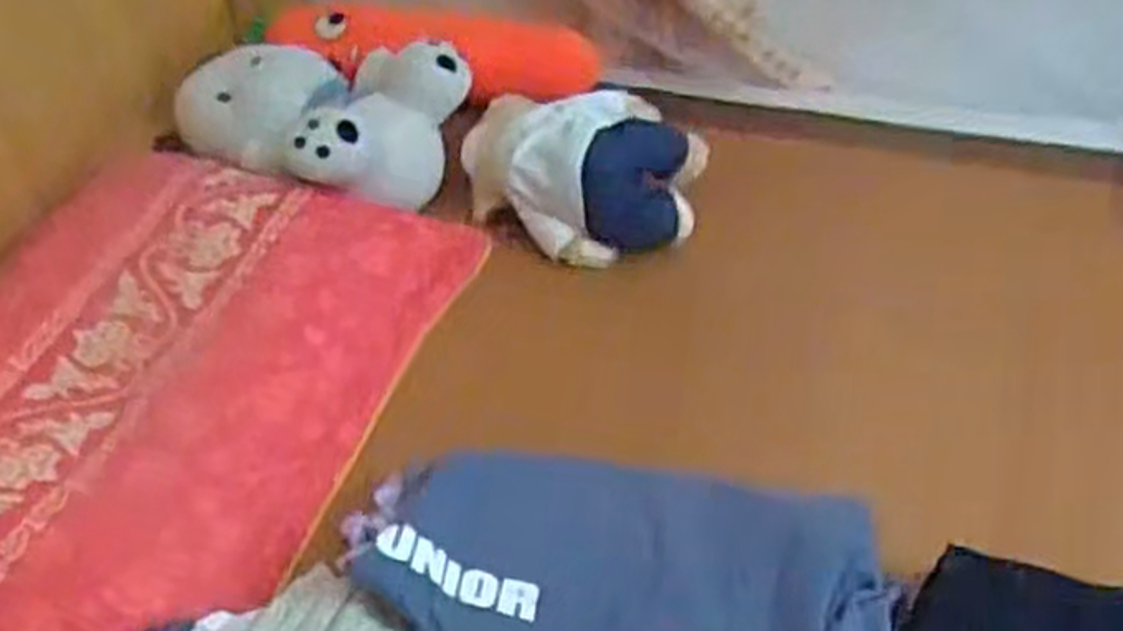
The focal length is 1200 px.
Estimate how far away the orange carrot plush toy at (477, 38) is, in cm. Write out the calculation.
Endpoints: (264, 34), (600, 76)
True size ≈ 41.2 cm
Size in pixels = √((600 - 264)² + (76 - 34)²) = 339 px
Depth = focal length × true size / size in pixels = 1200 × 41.2 / 339 = 145.8 cm
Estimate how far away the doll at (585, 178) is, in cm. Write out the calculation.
Endpoints: (460, 161), (708, 161)
True size ≈ 26.7 cm
Size in pixels = 708 - 460 = 248 px
Depth = focal length × true size / size in pixels = 1200 × 26.7 / 248 = 129.2 cm
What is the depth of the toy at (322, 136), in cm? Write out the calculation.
Endpoints: (176, 90), (446, 159)
True size ≈ 30.6 cm
Size in pixels = √((446 - 176)² + (159 - 90)²) = 279 px
Depth = focal length × true size / size in pixels = 1200 × 30.6 / 279 = 131.6 cm
